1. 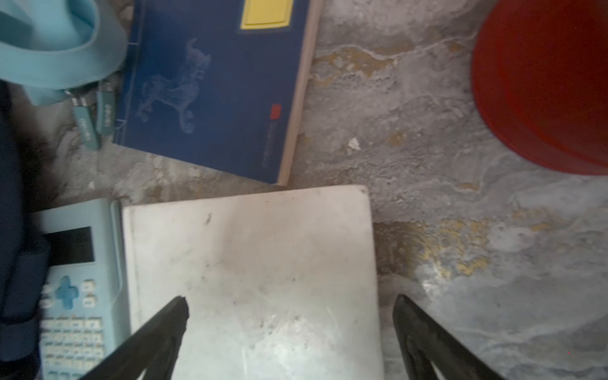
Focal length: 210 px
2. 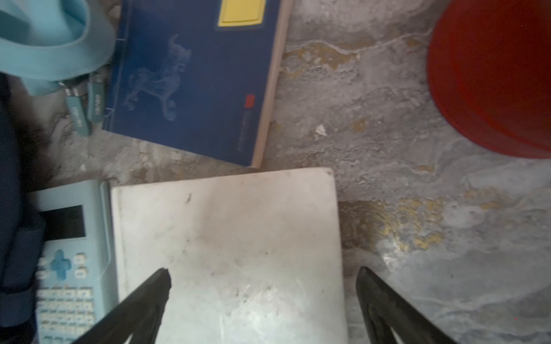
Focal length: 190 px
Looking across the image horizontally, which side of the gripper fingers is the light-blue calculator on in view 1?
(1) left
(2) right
(1) left
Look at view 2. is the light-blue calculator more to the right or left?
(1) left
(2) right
(1) left
